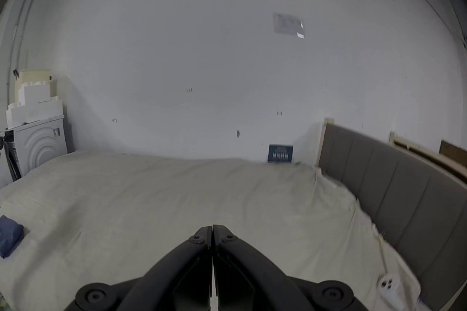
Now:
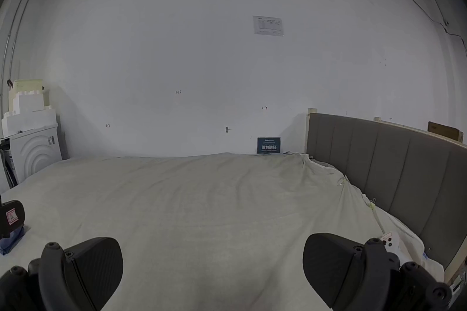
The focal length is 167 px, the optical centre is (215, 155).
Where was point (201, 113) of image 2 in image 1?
[212, 114]
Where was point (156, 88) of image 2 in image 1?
[167, 84]
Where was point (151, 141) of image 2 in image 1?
[158, 139]
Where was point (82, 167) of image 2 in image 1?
[86, 163]
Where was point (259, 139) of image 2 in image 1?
[271, 146]
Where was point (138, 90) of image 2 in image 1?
[147, 85]
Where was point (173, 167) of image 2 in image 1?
[179, 172]
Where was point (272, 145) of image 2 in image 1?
[284, 154]
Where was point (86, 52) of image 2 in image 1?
[95, 43]
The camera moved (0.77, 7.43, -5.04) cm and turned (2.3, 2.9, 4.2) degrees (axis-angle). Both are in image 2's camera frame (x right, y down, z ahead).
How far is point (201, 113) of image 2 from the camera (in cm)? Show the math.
Match in image 1: (212, 114)
Lens distortion: small
Without the rotation = (212, 114) rotated by (-2.3, -2.9, -4.2) degrees = (201, 122)
Parallax in y = 122 - 113 = 9 px, too small to triangulate
Depth ≈ 115.8 cm
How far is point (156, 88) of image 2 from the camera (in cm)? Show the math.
Match in image 1: (167, 84)
Lens distortion: too large to triangulate
Depth ≈ 111.6 cm
